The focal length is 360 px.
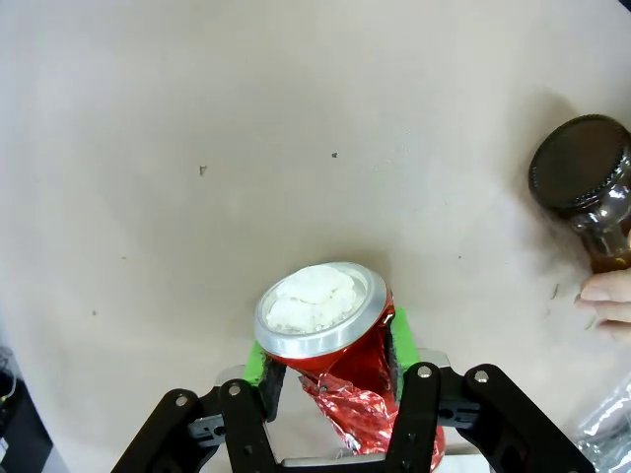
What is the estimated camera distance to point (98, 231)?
5.36 inches

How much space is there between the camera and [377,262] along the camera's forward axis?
0.495 ft

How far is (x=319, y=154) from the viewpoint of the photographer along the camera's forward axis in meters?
0.13

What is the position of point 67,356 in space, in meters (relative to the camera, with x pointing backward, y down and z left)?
(-0.165, 0.066, 0.143)

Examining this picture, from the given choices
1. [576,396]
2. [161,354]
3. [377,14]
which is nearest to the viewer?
[377,14]

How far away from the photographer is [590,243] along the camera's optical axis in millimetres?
118

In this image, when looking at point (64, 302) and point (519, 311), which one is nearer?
point (64, 302)

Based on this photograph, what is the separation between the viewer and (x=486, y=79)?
122mm

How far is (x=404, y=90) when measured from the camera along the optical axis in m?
0.12

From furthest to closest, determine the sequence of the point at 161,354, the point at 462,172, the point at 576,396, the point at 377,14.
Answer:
the point at 576,396
the point at 161,354
the point at 462,172
the point at 377,14

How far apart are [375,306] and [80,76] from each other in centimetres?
14.4

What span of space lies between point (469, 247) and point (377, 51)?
93 millimetres

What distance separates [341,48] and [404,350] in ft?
0.35

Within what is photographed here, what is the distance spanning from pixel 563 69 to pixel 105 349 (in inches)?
10.39

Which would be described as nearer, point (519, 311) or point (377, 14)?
point (377, 14)

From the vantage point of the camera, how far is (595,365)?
203 mm

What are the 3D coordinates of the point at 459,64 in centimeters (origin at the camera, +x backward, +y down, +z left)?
(-11.9, -6.8, -5.6)

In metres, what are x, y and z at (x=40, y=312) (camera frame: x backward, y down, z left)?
(-0.152, 0.039, 0.150)

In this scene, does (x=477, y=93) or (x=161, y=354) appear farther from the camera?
(x=161, y=354)

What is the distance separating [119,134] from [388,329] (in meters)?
0.13

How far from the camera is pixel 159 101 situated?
0.12 metres

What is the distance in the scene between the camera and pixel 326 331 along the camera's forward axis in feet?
0.37

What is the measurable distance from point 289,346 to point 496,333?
125 millimetres
